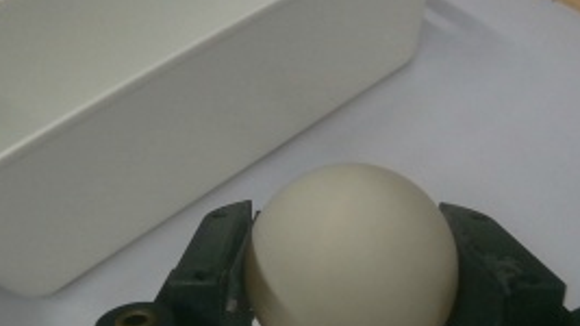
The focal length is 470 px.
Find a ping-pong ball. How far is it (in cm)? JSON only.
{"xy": [350, 277], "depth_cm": 7.7}
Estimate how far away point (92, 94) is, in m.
0.270
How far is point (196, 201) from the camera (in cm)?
26.0
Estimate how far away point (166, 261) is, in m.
0.242
